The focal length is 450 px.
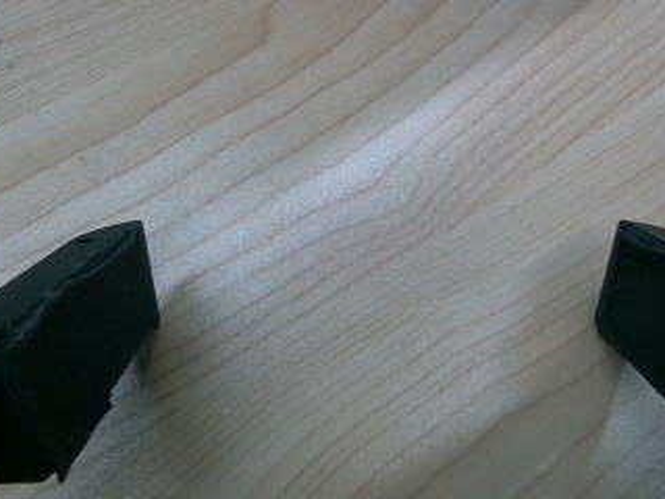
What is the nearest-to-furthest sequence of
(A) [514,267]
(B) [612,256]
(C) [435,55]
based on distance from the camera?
(B) [612,256]
(A) [514,267]
(C) [435,55]

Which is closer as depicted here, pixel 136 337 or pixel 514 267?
pixel 136 337

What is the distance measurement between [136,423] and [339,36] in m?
0.108

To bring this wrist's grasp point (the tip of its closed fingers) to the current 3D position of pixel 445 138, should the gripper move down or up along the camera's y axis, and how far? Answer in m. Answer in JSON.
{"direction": "up", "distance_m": 0.030}

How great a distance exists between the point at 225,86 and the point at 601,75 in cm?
10.1

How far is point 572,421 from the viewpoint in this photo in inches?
3.40

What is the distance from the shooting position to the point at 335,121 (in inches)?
4.51

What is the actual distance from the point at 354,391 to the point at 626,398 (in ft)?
0.179

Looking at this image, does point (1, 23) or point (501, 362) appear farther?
point (1, 23)

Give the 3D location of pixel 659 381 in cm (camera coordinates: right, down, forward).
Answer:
(5.3, 2.1, 7.1)

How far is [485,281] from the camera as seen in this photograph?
98 mm

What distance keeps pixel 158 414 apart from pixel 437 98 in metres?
0.098

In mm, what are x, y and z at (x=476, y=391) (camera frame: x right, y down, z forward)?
(29, 28, 89)

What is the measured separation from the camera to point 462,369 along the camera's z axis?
0.091m

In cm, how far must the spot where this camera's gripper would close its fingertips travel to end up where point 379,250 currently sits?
1.1

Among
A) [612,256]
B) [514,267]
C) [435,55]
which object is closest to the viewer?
[612,256]

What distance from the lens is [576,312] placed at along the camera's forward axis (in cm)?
9.5

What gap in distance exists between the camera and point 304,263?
100mm

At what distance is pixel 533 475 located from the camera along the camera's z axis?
0.272 ft

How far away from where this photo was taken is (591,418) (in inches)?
3.40

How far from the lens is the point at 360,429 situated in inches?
3.42

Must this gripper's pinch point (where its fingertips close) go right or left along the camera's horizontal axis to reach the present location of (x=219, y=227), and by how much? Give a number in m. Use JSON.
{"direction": "left", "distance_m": 0.039}

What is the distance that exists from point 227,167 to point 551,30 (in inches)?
3.90

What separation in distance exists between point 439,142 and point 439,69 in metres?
0.024

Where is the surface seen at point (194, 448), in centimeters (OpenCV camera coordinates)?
(-2.6, 3.8, 8.6)

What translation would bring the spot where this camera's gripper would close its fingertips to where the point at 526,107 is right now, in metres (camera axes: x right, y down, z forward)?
(0.038, -0.039, 0.004)

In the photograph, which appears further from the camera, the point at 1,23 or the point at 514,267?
the point at 1,23
